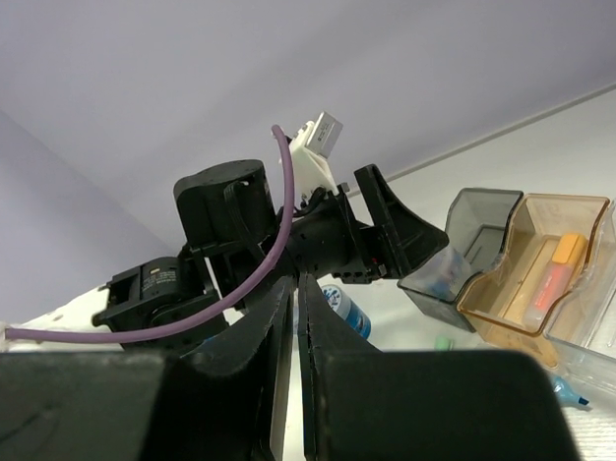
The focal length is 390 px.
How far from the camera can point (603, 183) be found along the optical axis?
442 mm

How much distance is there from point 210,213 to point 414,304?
32.4 cm

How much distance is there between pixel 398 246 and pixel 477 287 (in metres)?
0.129

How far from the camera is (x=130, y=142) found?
83.2cm

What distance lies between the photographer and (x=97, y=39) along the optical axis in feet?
2.216

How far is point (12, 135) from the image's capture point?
0.827m

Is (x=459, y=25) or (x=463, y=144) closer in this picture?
(x=459, y=25)

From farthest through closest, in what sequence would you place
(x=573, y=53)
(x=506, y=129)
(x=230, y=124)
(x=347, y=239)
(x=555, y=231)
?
1. (x=230, y=124)
2. (x=506, y=129)
3. (x=573, y=53)
4. (x=555, y=231)
5. (x=347, y=239)

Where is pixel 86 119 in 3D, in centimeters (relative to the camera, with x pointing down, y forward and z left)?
(-23.2, 81.0, 46.4)

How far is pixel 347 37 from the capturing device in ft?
1.964

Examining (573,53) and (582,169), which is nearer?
(582,169)

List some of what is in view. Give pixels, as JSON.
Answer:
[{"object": "blue-and-white roll", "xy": [349, 310]}]

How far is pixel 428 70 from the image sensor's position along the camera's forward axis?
0.609m

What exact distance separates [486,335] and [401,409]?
1.299 feet

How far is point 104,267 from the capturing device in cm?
91.0

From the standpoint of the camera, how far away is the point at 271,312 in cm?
10.6

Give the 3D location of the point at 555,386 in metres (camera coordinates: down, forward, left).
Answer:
(0.013, 0.032, -0.021)

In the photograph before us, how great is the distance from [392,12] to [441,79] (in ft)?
0.424
